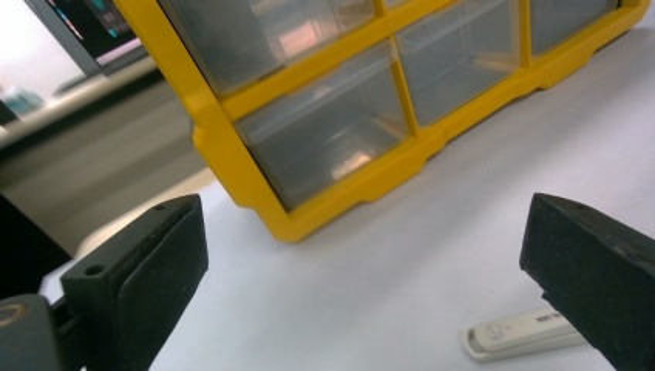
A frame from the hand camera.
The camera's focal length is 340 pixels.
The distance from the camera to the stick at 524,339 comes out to 15 centimeters.
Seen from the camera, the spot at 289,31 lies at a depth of 20 centimeters.
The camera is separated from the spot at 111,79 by 113 centimeters.
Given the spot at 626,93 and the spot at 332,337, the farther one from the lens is the spot at 626,93.
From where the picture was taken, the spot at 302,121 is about 23 centimeters away.
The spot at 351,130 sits 25 centimeters from the camera.
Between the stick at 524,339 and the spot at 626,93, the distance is 22 centimeters.
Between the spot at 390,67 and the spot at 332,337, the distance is 18 centimeters.
